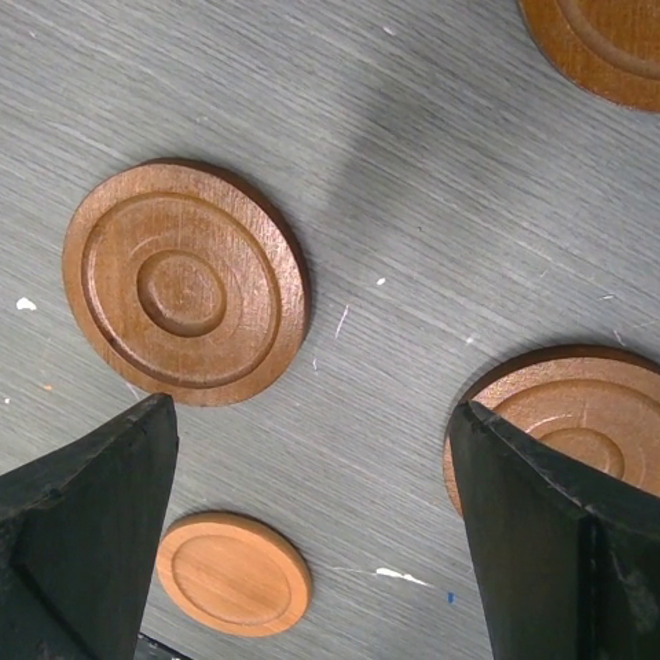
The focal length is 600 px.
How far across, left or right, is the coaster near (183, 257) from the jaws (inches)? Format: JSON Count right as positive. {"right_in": -2.2}
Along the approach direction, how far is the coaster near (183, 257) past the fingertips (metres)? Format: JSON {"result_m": 0.102}
